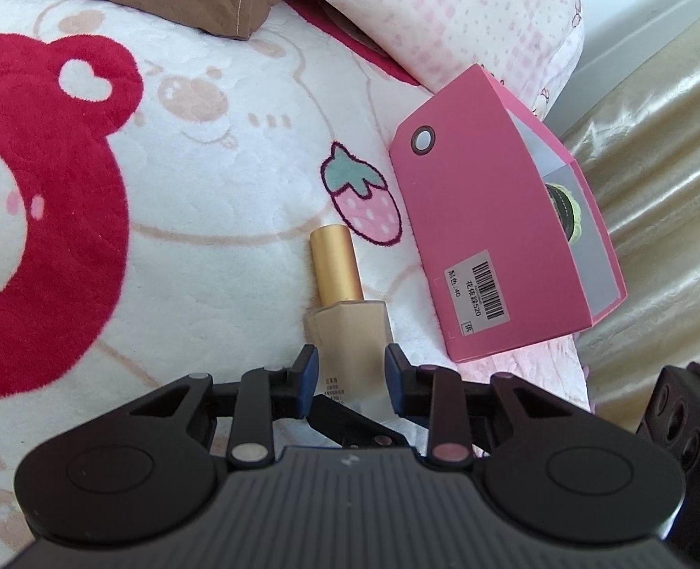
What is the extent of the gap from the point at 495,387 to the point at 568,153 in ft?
1.359

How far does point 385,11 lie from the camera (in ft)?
0.817

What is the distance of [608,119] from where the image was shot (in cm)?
53.9

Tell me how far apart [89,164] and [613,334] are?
893 mm

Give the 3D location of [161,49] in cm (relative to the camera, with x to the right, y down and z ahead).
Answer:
(-12.6, -15.5, 16.1)

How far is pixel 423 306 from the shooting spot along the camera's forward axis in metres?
0.239

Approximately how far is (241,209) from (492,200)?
0.156 metres

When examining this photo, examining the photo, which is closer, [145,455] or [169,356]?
[145,455]

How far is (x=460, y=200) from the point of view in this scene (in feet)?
0.744

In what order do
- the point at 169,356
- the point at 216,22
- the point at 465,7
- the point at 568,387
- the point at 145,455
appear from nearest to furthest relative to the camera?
the point at 145,455 → the point at 169,356 → the point at 216,22 → the point at 465,7 → the point at 568,387

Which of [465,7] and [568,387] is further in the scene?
[568,387]

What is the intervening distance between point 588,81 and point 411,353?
1.016 metres

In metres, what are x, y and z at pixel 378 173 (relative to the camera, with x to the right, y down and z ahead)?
(0.022, -0.086, 0.256)

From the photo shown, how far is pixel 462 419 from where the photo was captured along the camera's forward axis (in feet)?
0.243

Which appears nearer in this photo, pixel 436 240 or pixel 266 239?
pixel 266 239

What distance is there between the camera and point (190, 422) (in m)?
0.071

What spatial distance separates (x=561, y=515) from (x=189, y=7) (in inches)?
12.23

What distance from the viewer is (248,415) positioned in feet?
0.247

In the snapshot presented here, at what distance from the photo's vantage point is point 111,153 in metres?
0.132

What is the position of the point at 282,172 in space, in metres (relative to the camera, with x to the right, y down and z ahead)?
(-0.042, -0.069, 0.200)

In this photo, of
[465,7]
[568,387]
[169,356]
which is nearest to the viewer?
[169,356]

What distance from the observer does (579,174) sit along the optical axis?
376mm

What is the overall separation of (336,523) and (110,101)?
0.692 ft
